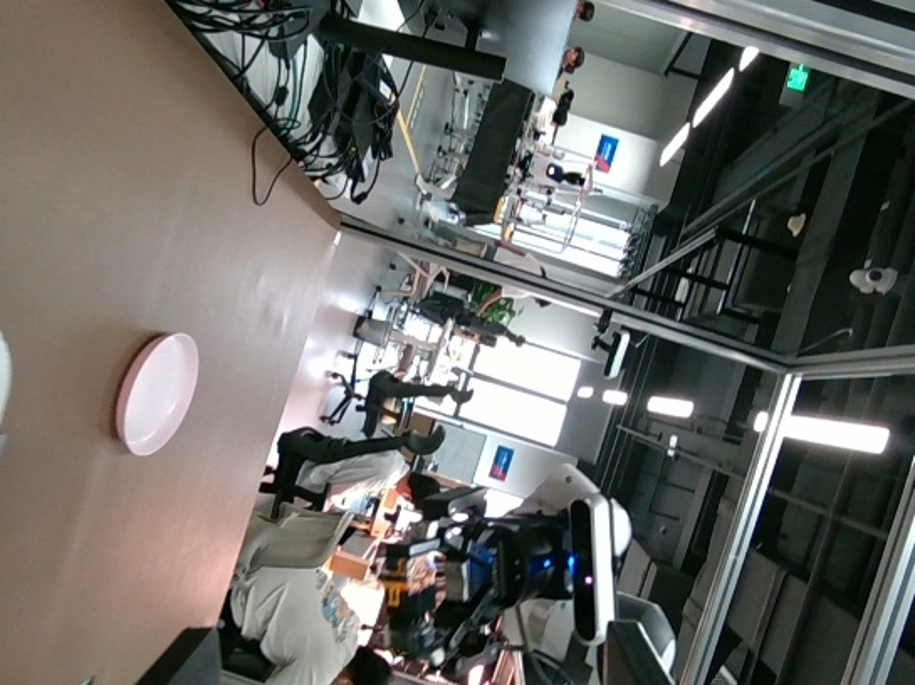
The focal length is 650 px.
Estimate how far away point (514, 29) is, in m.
1.063
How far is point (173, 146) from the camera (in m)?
0.799
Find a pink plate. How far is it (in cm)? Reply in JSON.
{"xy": [156, 392], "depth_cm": 91.6}
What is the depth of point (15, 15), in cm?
52.5
